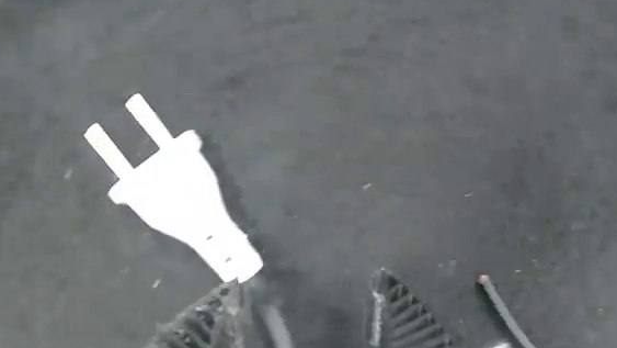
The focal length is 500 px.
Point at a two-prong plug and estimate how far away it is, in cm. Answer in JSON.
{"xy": [175, 202], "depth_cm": 13.3}
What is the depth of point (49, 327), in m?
0.138
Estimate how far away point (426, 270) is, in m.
0.153
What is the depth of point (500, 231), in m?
0.153
